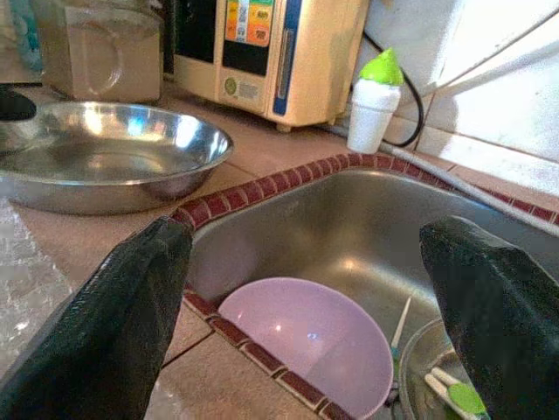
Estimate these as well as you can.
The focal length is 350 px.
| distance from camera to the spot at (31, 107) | 26 cm. |
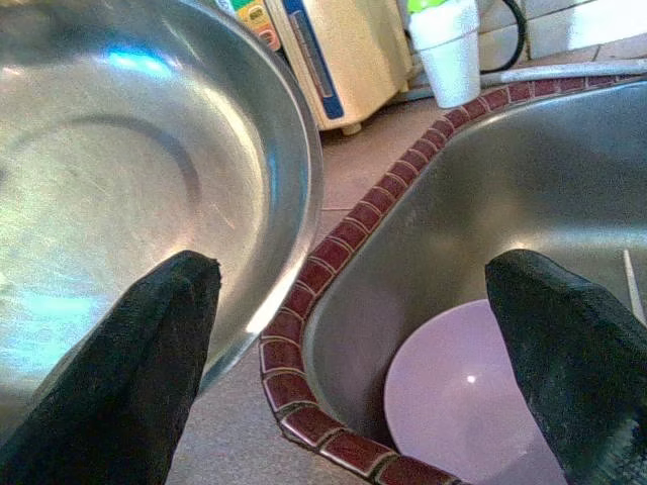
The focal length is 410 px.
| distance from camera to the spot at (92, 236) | 15 cm. |
